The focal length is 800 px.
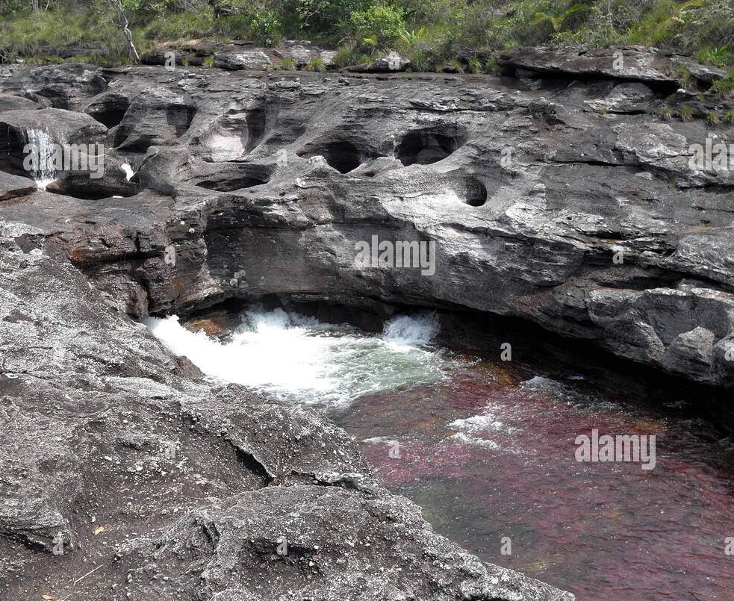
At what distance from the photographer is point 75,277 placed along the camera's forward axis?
45.1ft

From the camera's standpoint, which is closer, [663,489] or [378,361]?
[663,489]

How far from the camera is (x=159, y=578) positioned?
7009 mm

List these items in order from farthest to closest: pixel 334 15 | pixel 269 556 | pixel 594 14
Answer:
pixel 334 15 → pixel 594 14 → pixel 269 556

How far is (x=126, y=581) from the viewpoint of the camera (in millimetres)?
7040

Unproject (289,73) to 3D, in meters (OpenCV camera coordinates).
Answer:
(-2.46, -7.22, 25.33)

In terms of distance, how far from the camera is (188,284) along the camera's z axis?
1851 cm

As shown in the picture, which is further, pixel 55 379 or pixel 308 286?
pixel 308 286

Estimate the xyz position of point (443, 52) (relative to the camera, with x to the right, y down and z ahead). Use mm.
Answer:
(2510, -8156, 26029)

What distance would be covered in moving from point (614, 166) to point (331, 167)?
21.9 ft

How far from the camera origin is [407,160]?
21.5 meters

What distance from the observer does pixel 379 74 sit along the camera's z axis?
24.9 m

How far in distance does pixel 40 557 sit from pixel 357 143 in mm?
15472

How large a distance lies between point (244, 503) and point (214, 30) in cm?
2920

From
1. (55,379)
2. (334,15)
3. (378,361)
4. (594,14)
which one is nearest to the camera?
(55,379)

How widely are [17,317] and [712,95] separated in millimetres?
15708

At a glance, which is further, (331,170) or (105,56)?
(105,56)

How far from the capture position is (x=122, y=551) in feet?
24.4

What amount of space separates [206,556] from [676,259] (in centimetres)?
1074

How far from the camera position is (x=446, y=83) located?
22.0 m

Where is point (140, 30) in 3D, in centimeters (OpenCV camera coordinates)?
(-1007, -1205, 3573)

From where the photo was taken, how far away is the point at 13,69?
30809 millimetres

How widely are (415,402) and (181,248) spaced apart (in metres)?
6.51
